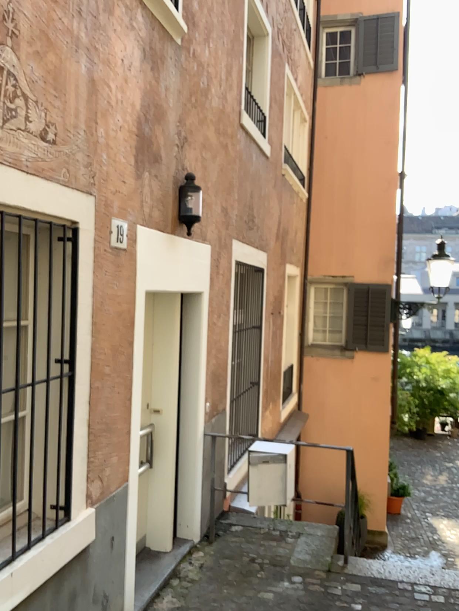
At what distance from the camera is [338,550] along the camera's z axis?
15.6 ft

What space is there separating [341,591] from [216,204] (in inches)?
119

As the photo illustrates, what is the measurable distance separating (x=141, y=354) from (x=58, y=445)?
4.60ft

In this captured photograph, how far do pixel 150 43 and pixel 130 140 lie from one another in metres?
0.69

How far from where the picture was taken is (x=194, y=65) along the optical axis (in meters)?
4.32

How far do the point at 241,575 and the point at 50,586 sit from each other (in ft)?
6.42

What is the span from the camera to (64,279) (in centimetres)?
284

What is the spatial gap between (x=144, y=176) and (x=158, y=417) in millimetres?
1943

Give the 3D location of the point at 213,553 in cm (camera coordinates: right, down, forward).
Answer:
(-12, 192, 463)

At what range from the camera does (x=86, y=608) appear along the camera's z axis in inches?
121

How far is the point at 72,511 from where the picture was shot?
2.88 meters

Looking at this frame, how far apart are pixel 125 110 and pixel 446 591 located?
12.5ft

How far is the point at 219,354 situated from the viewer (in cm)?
499

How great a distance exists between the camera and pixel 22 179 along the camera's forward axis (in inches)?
93.5

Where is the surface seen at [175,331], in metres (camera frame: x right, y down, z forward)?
(-0.42, 0.20, 4.66)

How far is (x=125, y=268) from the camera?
3.31 m

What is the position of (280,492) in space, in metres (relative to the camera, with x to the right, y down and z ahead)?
(0.38, 1.40, 4.48)

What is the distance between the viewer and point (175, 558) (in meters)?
4.50
